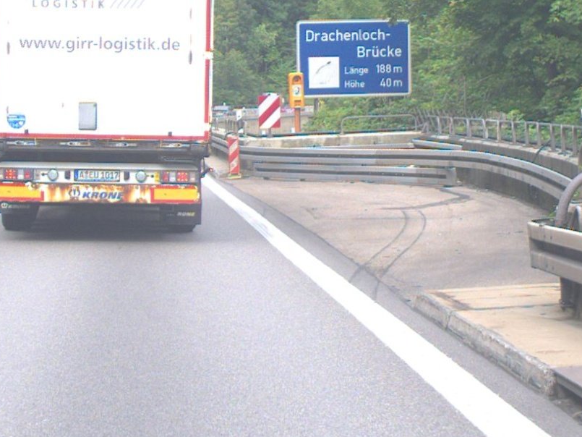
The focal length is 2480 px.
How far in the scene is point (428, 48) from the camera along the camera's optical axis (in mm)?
65468

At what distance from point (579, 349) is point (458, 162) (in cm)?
3365

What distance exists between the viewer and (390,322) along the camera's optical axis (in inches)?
694

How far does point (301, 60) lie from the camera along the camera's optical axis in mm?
57679

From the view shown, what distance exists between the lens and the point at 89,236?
2843 centimetres

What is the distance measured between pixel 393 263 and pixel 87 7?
4.81m

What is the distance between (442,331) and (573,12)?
118 feet

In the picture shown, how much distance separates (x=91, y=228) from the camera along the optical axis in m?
30.2

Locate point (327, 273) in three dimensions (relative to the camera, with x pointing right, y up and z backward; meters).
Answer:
(0.34, -0.51, -22.89)

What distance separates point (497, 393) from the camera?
13.4 meters

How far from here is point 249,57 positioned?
27.1 meters

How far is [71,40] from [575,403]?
14715mm

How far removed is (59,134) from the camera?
2684cm

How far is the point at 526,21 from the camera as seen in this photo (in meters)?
57.0

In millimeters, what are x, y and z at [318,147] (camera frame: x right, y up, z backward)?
(604, 1543, -54001)

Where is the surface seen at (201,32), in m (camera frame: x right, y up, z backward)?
(-0.97, 2.00, -26.89)

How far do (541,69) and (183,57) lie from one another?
35.6 metres

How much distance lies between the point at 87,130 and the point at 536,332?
1236 cm
